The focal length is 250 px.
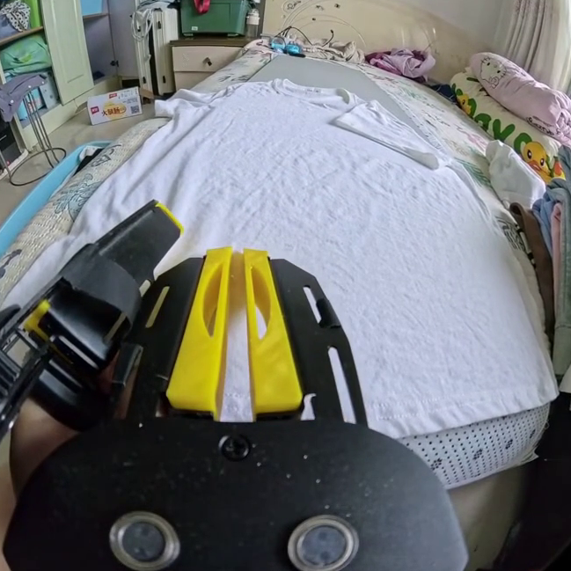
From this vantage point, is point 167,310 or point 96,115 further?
point 96,115

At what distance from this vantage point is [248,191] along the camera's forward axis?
233 mm

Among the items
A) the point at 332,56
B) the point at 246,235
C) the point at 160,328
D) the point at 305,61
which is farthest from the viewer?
the point at 332,56

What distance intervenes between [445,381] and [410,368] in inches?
1.39

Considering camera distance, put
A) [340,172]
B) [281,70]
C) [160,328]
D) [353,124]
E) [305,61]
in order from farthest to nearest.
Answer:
[305,61]
[281,70]
[353,124]
[340,172]
[160,328]

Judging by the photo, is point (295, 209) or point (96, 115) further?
point (96, 115)

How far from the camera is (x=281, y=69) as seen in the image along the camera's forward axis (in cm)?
66.3

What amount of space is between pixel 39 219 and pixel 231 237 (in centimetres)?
21.3

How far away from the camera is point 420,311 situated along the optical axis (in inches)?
7.68

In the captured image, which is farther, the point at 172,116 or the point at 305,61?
the point at 305,61

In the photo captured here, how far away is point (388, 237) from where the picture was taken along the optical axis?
0.777 feet

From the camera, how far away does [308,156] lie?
29.6cm

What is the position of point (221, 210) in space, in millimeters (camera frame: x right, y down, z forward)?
(-57, -68, 211)

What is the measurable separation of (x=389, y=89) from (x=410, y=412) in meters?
1.203

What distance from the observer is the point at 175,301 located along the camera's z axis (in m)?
0.083

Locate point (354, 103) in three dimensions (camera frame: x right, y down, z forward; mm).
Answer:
(187, -428, 493)

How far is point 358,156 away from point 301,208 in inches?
6.73

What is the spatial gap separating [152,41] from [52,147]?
3.353 feet

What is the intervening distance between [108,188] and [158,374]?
0.776 ft

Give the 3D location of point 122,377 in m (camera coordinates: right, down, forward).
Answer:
(-0.045, 0.028, 0.059)

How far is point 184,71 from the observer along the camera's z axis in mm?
1159

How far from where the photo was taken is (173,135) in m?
0.286

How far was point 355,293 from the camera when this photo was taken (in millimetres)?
193
